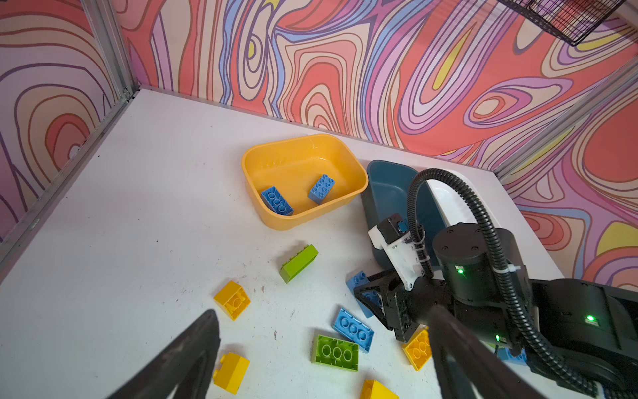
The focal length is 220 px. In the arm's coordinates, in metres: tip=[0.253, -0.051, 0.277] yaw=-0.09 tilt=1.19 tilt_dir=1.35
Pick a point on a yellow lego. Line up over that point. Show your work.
Yellow lego: pixel (229, 376)
Spot straight below the gripper: (252, 374)
Offset right in the picture ≈ -0.029 m
Offset up in the picture ≈ -0.004 m
Picture right, in the arm's axes = (cos(yaw), sin(yaw)) = (cos(-0.09), sin(-0.09)) = (0.996, -0.090)
Picture up, in the arm's axes = (-sin(yaw), cos(yaw)) = (0.090, 0.996)
Move = offset right × picture right + offset up × picture up = -0.029 × (0.996, -0.090) + (-0.004) × (0.090, 0.996) = (-0.029, -0.001) m
New position = tip + move = (0.253, -0.051) + (-0.029, -0.001) = (0.224, -0.052) m
Distance to move = √((-0.029)² + (-0.001)²) = 0.029 m
Lined up to begin with (within 0.02 m)? 0.029 ≥ 0.02, so no
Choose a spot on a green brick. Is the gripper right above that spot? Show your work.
Green brick: pixel (333, 352)
Spot straight below the gripper: (252, 374)
Offset right in the picture ≈ 0.107 m
Offset up in the picture ≈ 0.024 m
Picture right, in the arm's axes = (cos(yaw), sin(yaw)) = (cos(-0.09), sin(-0.09)) = (0.996, -0.090)
Picture up, in the arm's axes = (-sin(yaw), cos(yaw)) = (0.090, 0.996)
Move = offset right × picture right + offset up × picture up = 0.107 × (0.996, -0.090) + 0.024 × (0.090, 0.996) = (0.109, 0.014) m
New position = tip + move = (0.253, -0.051) + (0.109, 0.014) = (0.362, -0.037) m
Distance to move = √(0.109² + 0.014²) = 0.110 m
Lined up (within 0.02 m)? 0.110 ≥ 0.02, so no
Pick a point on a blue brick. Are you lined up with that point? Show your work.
Blue brick: pixel (349, 326)
Spot straight below the gripper: (252, 374)
Offset right in the picture ≈ 0.138 m
Offset up in the picture ≈ 0.059 m
Picture right, in the arm's axes = (cos(yaw), sin(yaw)) = (cos(-0.09), sin(-0.09)) = (0.996, -0.090)
Picture up, in the arm's axes = (-sin(yaw), cos(yaw)) = (0.090, 0.996)
Move = offset right × picture right + offset up × picture up = 0.138 × (0.996, -0.090) + 0.059 × (0.090, 0.996) = (0.143, 0.046) m
New position = tip + move = (0.253, -0.051) + (0.143, 0.046) = (0.396, -0.005) m
Distance to move = √(0.143² + 0.046²) = 0.150 m
Lined up (within 0.02 m)? 0.150 ≥ 0.02, so no
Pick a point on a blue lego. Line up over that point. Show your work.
Blue lego: pixel (320, 190)
Spot straight below the gripper: (252, 374)
Offset right in the picture ≈ 0.083 m
Offset up in the picture ≈ 0.294 m
Picture right, in the arm's axes = (cos(yaw), sin(yaw)) = (cos(-0.09), sin(-0.09)) = (0.996, -0.090)
Picture up, in the arm's axes = (-sin(yaw), cos(yaw)) = (0.090, 0.996)
Move = offset right × picture right + offset up × picture up = 0.083 × (0.996, -0.090) + 0.294 × (0.090, 0.996) = (0.109, 0.285) m
New position = tip + move = (0.253, -0.051) + (0.109, 0.285) = (0.362, 0.234) m
Distance to move = √(0.109² + 0.285²) = 0.305 m
Lined up to begin with (within 0.02 m)? 0.305 ≥ 0.02, so no
